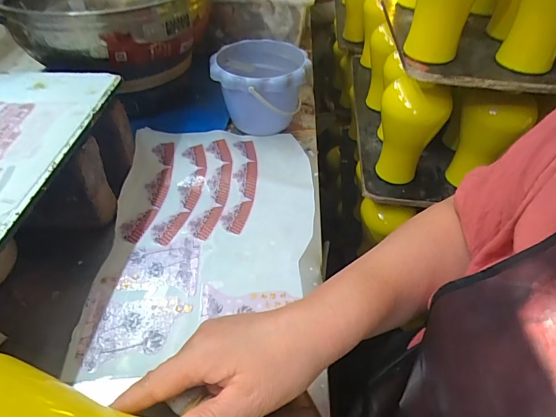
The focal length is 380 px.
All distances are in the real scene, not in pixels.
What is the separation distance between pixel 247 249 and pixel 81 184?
20.3cm

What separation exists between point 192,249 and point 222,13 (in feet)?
1.92

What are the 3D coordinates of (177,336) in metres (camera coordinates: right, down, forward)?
(-0.102, 0.131, 0.387)

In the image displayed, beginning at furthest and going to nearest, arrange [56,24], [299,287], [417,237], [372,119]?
[372,119] → [56,24] → [299,287] → [417,237]

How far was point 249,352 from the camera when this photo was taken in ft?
0.77

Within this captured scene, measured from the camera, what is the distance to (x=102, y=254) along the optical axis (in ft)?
1.51

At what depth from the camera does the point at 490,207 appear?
29.7 cm

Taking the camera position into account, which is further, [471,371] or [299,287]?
[299,287]

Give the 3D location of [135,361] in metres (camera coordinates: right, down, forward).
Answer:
(-0.138, 0.147, 0.368)

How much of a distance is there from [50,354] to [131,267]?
4.60 inches

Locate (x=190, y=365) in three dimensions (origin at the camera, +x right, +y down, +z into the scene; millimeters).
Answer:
(-55, 99, 239)

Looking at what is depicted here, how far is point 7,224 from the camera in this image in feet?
1.06

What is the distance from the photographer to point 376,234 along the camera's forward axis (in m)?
0.76

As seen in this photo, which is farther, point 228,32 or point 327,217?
point 327,217

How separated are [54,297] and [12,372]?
21.9cm

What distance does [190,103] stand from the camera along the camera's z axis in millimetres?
716

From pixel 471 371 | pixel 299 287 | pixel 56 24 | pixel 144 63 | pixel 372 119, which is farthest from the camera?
pixel 372 119

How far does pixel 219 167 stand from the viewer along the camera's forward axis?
57.4 cm

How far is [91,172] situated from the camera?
438mm

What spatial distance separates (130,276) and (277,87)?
0.33m

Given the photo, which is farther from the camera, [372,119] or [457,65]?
[372,119]

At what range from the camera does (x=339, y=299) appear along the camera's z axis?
27.0 centimetres

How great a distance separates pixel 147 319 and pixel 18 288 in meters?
0.15
